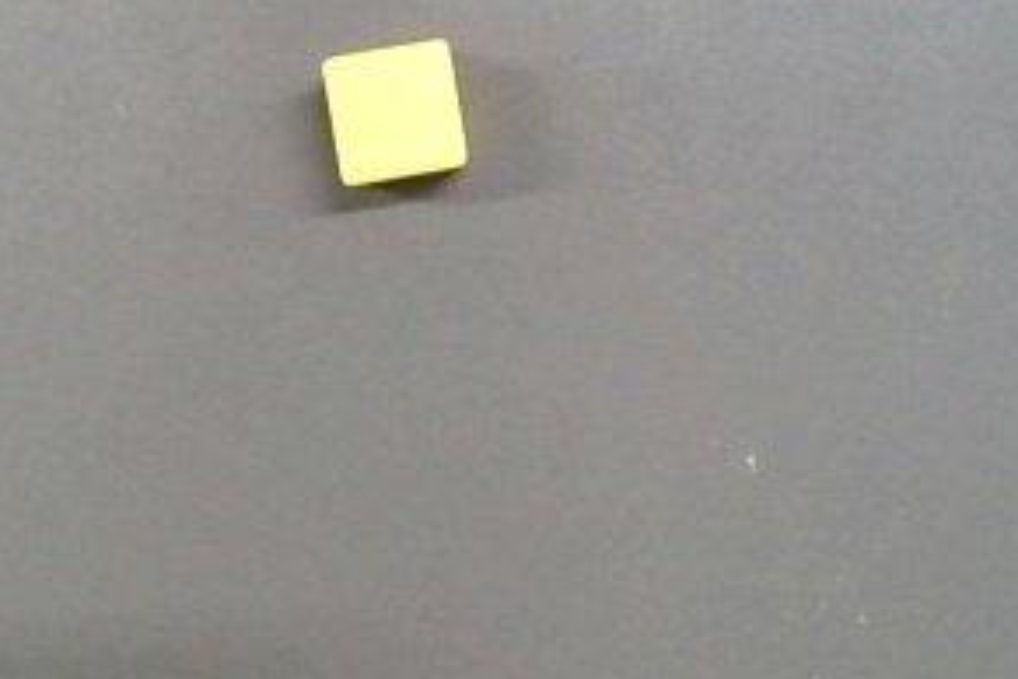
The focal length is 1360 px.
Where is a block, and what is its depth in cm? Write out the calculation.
Location: (397, 96)
Endpoints: (334, 123), (461, 102)
Size in the image = √((461 - 334)² + (123 - 102)²) = 129 px
True size ≈ 5.0 cm
Distance = focal length · true size / size in the image = 1360 · 5.0 / 129 = 52.7 cm
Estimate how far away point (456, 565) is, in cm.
59.3
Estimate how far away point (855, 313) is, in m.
0.566
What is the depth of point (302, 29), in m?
0.569
